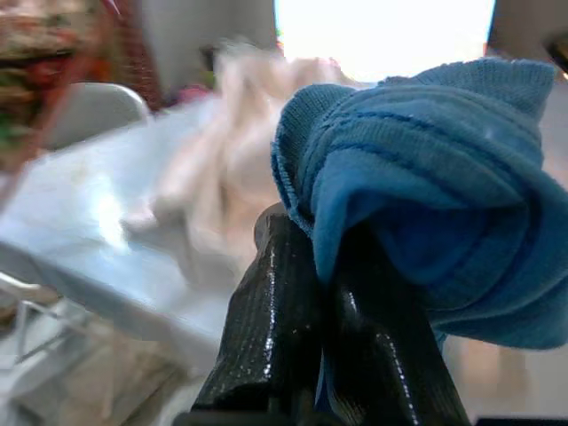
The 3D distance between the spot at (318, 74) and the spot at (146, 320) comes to 214 mm.
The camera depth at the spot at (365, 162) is 62 mm.
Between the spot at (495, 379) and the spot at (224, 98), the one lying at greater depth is the spot at (224, 98).
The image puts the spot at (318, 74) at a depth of 281 mm.
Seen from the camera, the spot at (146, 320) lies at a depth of 230 mm.
